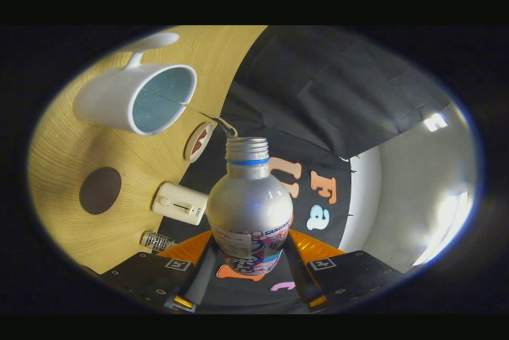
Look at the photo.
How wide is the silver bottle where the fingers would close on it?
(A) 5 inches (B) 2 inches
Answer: B
